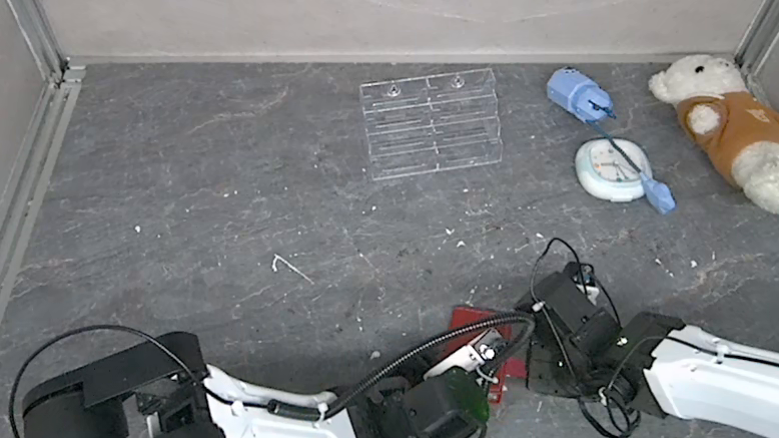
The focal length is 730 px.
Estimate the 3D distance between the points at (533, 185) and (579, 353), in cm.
40.8
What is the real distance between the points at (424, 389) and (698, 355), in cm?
23.2
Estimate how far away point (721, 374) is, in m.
0.557
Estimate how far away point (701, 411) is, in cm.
58.8
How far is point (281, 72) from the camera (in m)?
1.219
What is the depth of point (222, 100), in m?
1.187
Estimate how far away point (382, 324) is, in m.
0.937
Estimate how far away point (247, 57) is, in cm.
125.7
